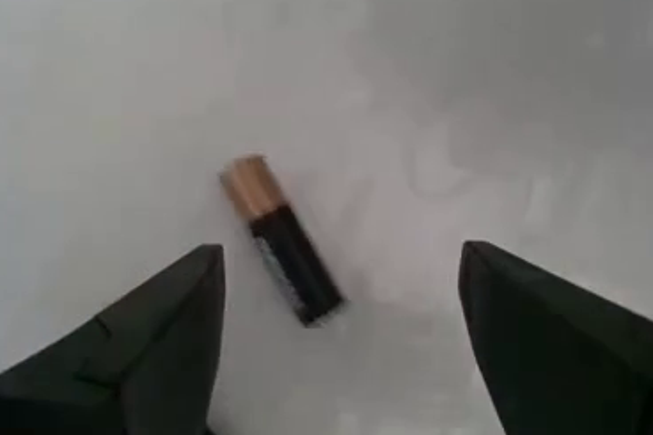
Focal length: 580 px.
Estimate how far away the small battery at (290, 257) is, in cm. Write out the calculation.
Actual size ≈ 5.0 cm
Opposite edges: (235, 160), (325, 317)
Size in the image = √((325 − 235)² + (317 − 160)²) = 181 px
Distance from the camera = focal length × actual size / size in the image = 580 × 5.0 / 181 = 16.0 cm
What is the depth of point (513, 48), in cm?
18.4
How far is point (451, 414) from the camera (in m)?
0.161
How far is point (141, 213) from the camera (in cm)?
16.9
